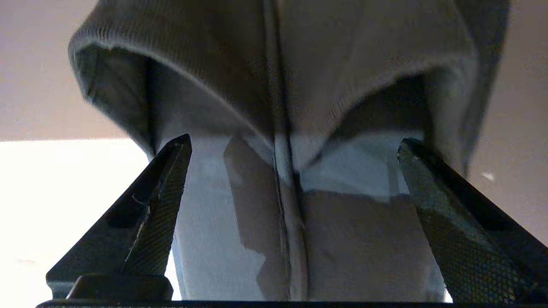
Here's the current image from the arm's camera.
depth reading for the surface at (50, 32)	0.208 m.
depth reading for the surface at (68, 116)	0.200 m.
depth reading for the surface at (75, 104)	0.199 m.
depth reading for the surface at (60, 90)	0.205 m.
